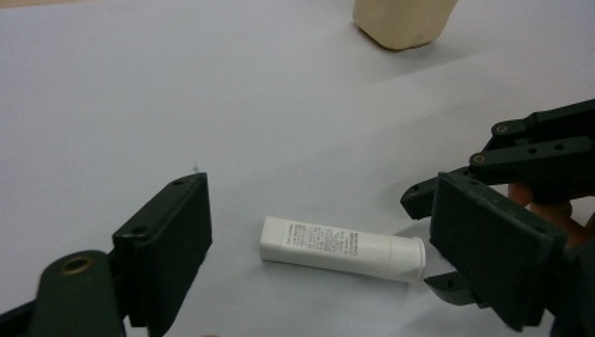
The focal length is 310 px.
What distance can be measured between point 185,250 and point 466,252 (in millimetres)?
75

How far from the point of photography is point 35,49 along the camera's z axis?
0.912 ft

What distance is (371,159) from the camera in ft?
0.766

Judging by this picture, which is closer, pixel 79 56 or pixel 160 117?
pixel 160 117

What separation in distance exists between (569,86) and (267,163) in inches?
13.29

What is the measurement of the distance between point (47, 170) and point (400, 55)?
331 millimetres

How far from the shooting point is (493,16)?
41.5 cm

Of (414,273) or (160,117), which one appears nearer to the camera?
(414,273)

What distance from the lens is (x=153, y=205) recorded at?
78 mm

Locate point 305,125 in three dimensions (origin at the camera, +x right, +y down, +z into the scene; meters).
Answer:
(0.006, -0.035, 0.250)

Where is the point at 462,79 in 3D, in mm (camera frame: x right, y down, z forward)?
(170, -92, 313)

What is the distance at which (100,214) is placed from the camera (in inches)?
7.31

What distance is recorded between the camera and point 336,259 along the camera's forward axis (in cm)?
16.3

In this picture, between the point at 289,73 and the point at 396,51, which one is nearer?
the point at 289,73

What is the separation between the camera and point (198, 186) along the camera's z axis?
9.0cm

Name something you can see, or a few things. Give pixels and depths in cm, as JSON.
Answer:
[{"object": "tube", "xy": [340, 247], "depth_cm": 16.4}]

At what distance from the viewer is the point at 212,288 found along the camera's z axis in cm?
16.5

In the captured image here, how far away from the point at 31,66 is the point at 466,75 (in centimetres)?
41.3
